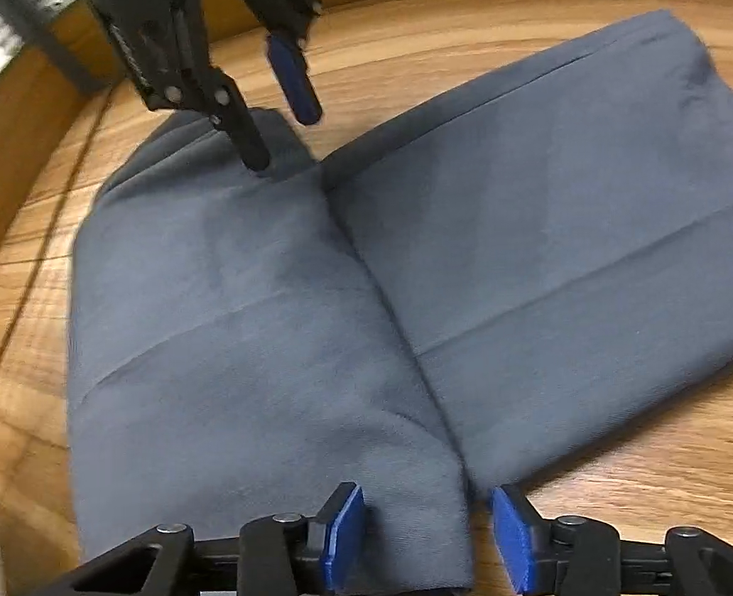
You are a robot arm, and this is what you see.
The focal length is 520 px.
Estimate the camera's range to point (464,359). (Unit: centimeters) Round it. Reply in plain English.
From where the picture was taken, point (464,359) is about 18 cm away.
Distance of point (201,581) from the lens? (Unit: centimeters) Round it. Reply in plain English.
The depth of point (201,581) is 8 cm.
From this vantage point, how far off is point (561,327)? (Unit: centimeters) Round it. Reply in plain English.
The distance between the lens and point (561,327) is 17 cm.
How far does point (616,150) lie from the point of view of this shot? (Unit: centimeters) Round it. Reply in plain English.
Point (616,150) is at a depth of 19 cm.
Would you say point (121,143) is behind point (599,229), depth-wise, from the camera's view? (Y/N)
Y
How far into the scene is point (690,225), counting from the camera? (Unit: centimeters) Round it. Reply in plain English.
In this image, the depth of point (690,225) is roughly 17 cm.
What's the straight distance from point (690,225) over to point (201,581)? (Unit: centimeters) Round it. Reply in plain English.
Taking depth into account, point (690,225) and point (201,581) are 19 cm apart.
